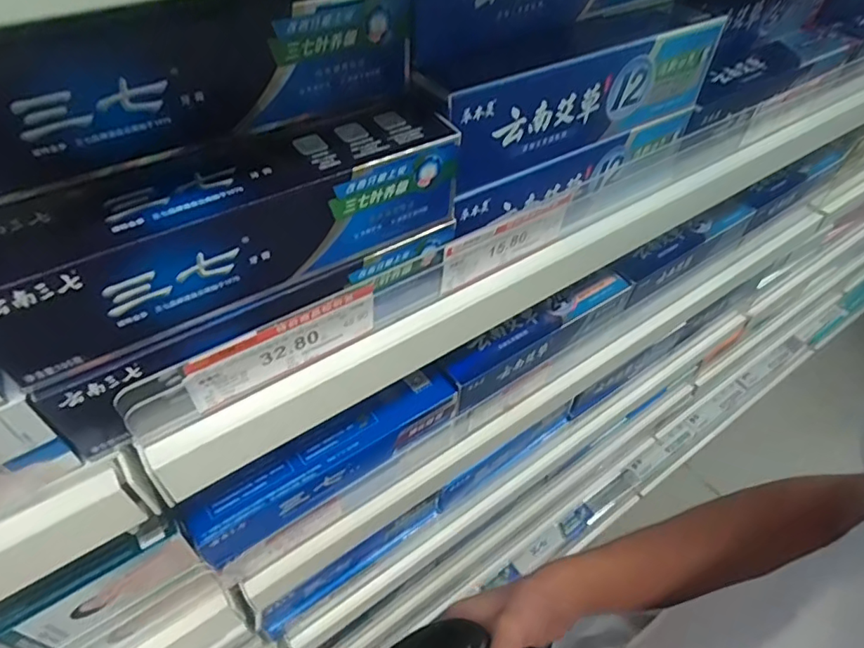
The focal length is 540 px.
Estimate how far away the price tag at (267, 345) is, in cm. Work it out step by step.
Edges: (188, 393), (373, 301)
Actual span ≈ 10.6 cm
Span in the image = sqrt((373 - 188)^2 + (393 - 301)^2) = 207 px
Depth = focal length * actual span / span in the image = 540 * 10.6 / 207 = 27.7 cm
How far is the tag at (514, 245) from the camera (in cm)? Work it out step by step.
Edges: (443, 265), (572, 201)
Actual span ≈ 9.0 cm
Span in the image = sqrt((572 - 443)^2 + (265 - 201)^2) = 144 px
Depth = focal length * actual span / span in the image = 540 * 9.0 / 144 = 33.8 cm
